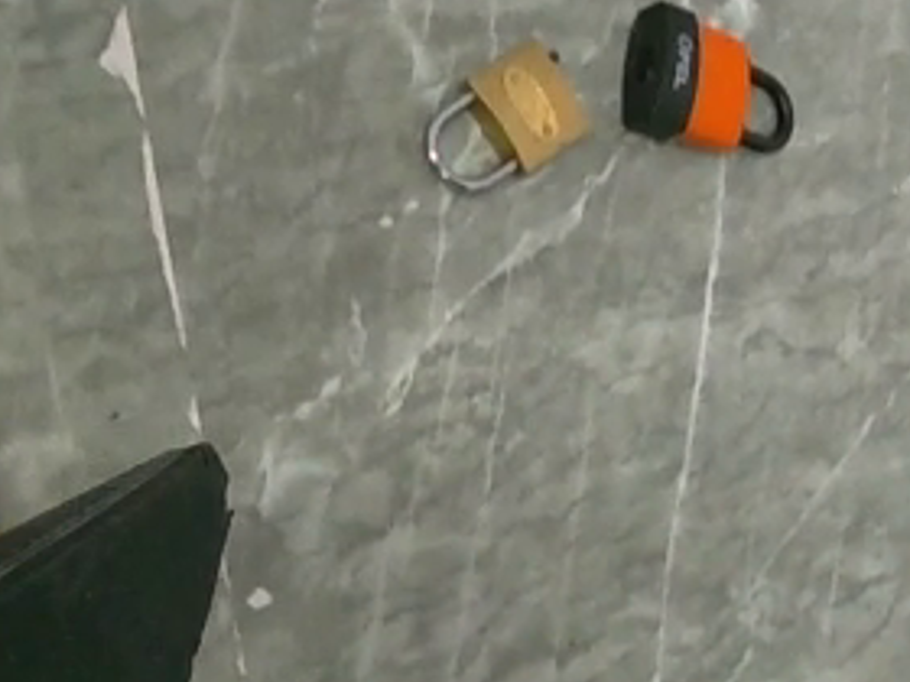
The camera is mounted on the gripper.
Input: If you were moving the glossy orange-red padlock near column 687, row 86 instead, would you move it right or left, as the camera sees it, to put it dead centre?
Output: left
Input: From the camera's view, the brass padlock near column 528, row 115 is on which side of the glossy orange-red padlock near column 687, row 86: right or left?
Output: left
